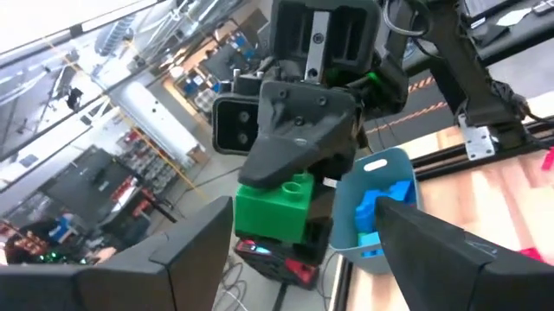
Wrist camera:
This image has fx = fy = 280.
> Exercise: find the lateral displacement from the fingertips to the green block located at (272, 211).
1.3 cm left
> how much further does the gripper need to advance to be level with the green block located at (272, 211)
~0.8 cm
